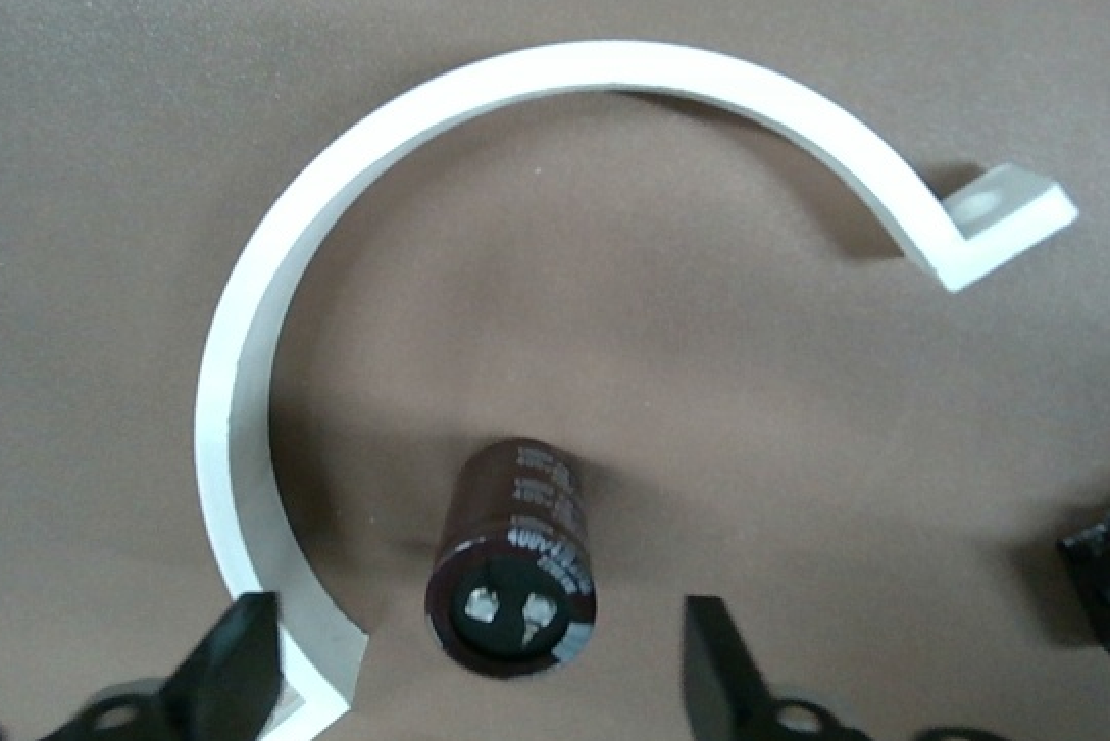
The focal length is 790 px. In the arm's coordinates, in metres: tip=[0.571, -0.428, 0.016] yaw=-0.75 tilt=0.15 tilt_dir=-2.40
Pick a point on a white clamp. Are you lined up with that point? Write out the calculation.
White clamp: pixel (486, 88)
Where the gripper would land: (488, 588)
Error right in the image ≈ 0.005 m
Error up in the image ≈ 0.111 m
Image right, in the arm's axes = (cos(yaw), sin(yaw)) = (cos(-0.75), sin(-0.75)) = (0.732, -0.682)
Image up, in the arm's axes = (-sin(yaw), cos(yaw)) = (0.682, 0.732)
Move = error right × image right + error up × image up = 0.005 × (0.732, -0.682) + 0.111 × (0.682, 0.732) = (0.079, 0.078) m
Target = tip + move = (0.571, -0.428) + (0.079, 0.078) = (0.650, -0.350) m
Length of the move = √(0.079² + 0.078²) = 0.111 m
Lined up (within 0.02 m)? 0.111 ≥ 0.02, so no
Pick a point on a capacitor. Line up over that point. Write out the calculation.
Capacitor: pixel (519, 562)
Where the gripper would land: (488, 588)
Error right in the image ≈ 0.009 m
Error up in the image ≈ 0.032 m
Image right, in the arm's axes = (cos(yaw), sin(yaw)) = (cos(-0.75), sin(-0.75)) = (0.732, -0.682)
Image up, in the arm's axes = (-sin(yaw), cos(yaw)) = (0.682, 0.732)
Move = error right × image right + error up × image up = 0.009 × (0.732, -0.682) + 0.032 × (0.682, 0.732) = (0.028, 0.017) m
Target = tip + move = (0.571, -0.428) + (0.028, 0.017) = (0.599, -0.411) m
Length of the move = √(0.028² + 0.017²) = 0.033 m
Lined up to begin with (within 0.02 m)? 0.033 ≥ 0.02, so no
